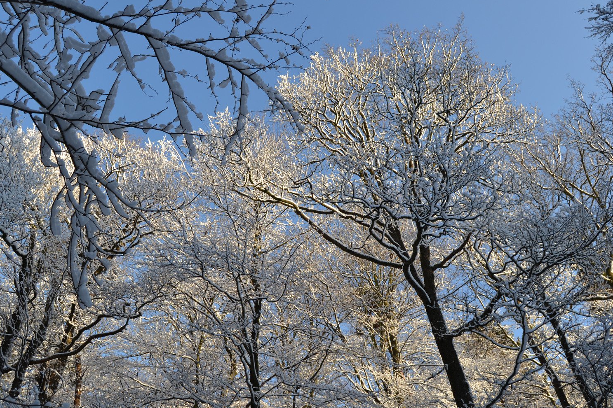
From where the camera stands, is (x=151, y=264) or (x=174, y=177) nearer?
(x=151, y=264)

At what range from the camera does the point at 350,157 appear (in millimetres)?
6427

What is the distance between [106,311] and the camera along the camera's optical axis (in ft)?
22.8

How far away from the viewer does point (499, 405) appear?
5720 mm

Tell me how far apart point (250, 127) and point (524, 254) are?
5.90 meters

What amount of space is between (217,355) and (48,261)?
12.2 ft

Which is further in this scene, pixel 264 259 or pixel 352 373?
pixel 352 373

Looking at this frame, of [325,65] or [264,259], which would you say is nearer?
[264,259]

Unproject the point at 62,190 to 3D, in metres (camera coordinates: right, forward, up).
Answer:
(-1.12, 1.82, 0.06)

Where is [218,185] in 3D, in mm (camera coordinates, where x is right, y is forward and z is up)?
(-1804, 8080, 372)

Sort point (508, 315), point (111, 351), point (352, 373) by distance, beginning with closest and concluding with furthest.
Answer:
point (508, 315)
point (352, 373)
point (111, 351)

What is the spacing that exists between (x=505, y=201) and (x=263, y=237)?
15.7ft

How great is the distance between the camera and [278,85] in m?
9.33

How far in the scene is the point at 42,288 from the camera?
25.8ft

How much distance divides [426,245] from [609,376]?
2865 mm

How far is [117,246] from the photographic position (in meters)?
8.80

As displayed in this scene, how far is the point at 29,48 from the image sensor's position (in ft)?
6.63

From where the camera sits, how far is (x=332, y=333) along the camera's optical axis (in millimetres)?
6882

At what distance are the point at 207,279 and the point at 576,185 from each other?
919 cm

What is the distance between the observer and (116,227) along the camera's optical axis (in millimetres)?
9050

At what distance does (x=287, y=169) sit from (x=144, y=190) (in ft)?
13.5

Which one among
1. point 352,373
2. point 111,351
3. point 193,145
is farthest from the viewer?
point 111,351

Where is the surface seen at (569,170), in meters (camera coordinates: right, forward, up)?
(6.57, 9.75, 0.84)
